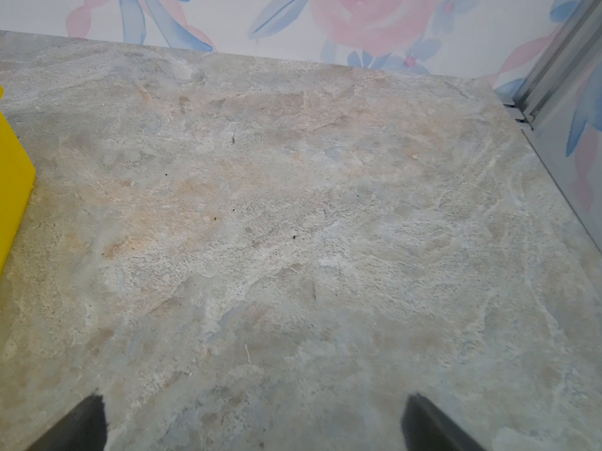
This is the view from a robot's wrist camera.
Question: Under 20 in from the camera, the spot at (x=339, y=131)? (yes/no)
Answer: yes

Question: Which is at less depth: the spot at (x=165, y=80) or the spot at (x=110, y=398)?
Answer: the spot at (x=110, y=398)

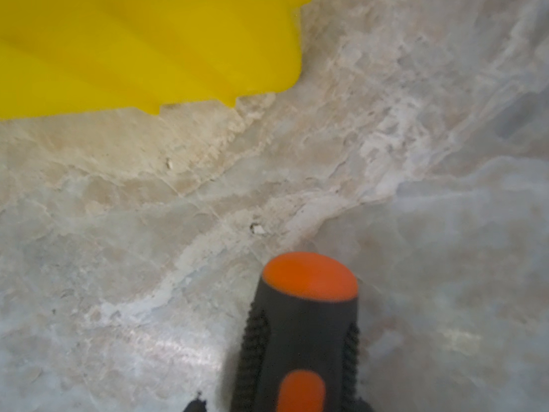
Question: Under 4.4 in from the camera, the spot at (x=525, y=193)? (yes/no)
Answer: yes

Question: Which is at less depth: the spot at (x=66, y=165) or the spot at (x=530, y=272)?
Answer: the spot at (x=530, y=272)

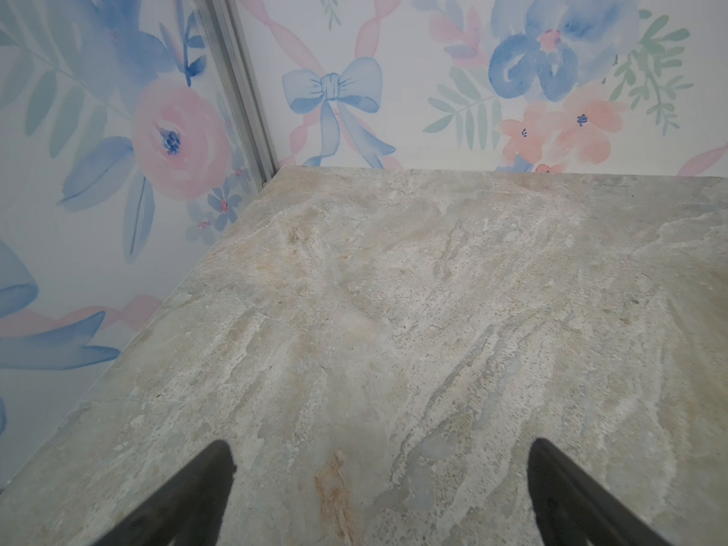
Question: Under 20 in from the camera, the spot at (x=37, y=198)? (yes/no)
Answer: yes

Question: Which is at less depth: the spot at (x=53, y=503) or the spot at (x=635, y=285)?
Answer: the spot at (x=53, y=503)

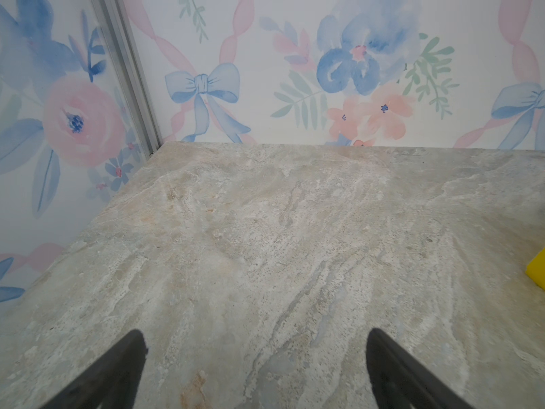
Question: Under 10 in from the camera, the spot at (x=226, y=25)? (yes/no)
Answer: no

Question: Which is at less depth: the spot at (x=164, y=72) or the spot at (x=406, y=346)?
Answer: the spot at (x=406, y=346)

